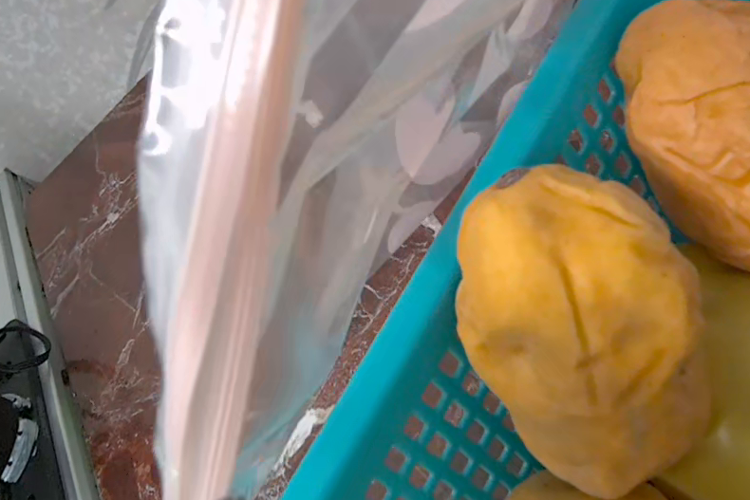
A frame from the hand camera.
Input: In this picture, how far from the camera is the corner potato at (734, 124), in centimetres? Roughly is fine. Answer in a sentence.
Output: The distance from the camera to the corner potato at (734, 124) is 19 cm.
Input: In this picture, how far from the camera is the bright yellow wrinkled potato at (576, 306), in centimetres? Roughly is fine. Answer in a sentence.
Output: The distance from the camera to the bright yellow wrinkled potato at (576, 306) is 16 cm.
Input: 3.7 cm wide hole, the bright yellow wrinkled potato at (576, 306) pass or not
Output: no
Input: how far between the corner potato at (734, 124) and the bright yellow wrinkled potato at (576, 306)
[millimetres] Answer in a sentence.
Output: The distance of the corner potato at (734, 124) from the bright yellow wrinkled potato at (576, 306) is about 79 mm.
